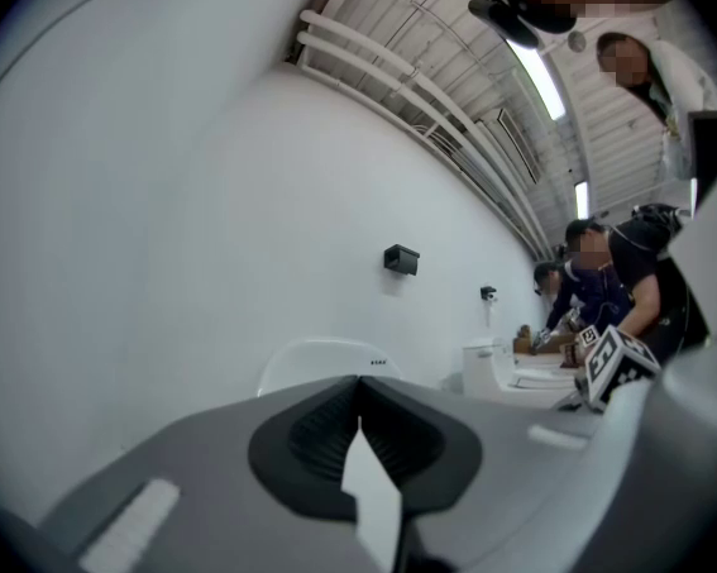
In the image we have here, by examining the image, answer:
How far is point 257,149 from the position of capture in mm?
701

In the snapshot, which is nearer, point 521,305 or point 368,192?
point 368,192

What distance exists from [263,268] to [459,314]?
126.0 cm

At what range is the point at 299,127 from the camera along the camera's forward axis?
0.836 metres

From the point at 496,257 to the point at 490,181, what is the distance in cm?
92.9

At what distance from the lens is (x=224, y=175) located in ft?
2.013

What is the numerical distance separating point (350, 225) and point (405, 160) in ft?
2.801

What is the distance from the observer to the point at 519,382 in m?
0.920

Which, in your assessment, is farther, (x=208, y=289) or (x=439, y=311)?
(x=439, y=311)

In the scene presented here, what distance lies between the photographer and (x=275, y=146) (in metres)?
0.751

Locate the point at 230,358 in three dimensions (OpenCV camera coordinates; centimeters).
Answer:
(-42.9, 24.7, 54.9)

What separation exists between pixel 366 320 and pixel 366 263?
270 millimetres

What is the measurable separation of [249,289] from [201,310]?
0.182 m

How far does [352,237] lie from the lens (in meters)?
0.893

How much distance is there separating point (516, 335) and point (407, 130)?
8.183ft

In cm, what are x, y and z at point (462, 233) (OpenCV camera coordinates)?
(88.8, -45.1, 149.2)

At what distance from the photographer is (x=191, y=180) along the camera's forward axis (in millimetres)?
538

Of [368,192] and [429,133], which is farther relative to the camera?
[429,133]

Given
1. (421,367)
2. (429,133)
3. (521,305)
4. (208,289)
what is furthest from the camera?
(521,305)

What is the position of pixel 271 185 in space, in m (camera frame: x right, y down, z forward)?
(-0.375, -0.438, 0.719)

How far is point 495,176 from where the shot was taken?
1.728 m

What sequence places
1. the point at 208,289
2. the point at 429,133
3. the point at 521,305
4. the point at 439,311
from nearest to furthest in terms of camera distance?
the point at 208,289 → the point at 439,311 → the point at 429,133 → the point at 521,305

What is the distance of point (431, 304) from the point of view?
1120mm
